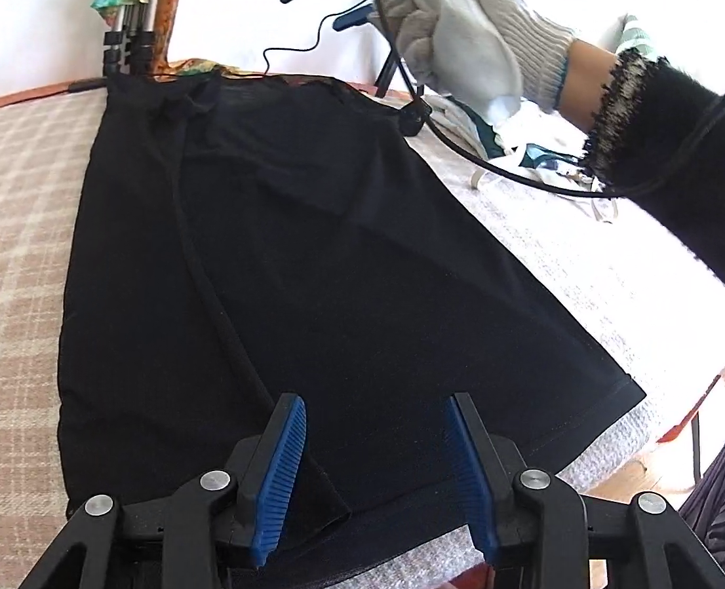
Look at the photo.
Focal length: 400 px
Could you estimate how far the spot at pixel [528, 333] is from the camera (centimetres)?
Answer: 21.9 centimetres
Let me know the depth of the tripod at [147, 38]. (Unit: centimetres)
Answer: 35.6 centimetres
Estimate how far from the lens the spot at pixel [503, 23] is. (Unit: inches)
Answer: 7.9 inches
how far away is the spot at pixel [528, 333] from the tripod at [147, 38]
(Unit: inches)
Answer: 19.7 inches
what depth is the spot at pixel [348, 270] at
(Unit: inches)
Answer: 8.6 inches
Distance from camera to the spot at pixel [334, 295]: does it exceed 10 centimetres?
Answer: yes
